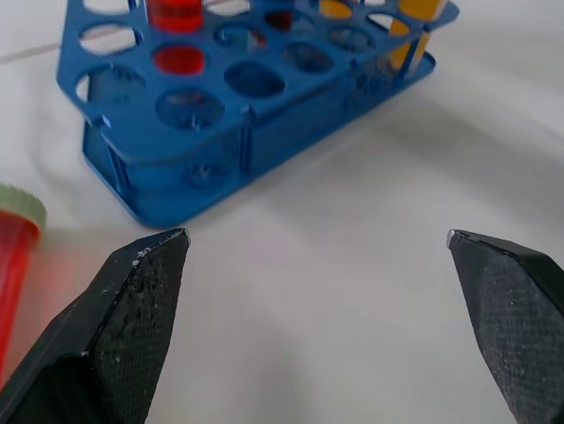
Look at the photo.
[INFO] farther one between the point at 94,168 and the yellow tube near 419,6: The yellow tube near 419,6
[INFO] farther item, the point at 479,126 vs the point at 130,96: The point at 479,126
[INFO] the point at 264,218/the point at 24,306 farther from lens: The point at 264,218
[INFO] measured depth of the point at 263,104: 16.3 centimeters
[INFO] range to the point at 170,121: 16.7 centimeters
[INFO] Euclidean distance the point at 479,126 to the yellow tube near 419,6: 8.7 centimeters
